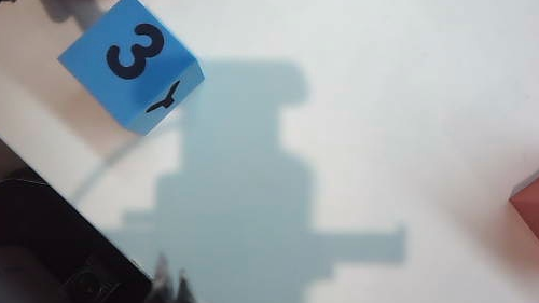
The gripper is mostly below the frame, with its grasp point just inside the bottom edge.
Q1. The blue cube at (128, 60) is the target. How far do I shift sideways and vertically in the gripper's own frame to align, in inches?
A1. left by 1.6 in, down by 1.2 in

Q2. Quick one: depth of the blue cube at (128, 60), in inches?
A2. 9.6 in

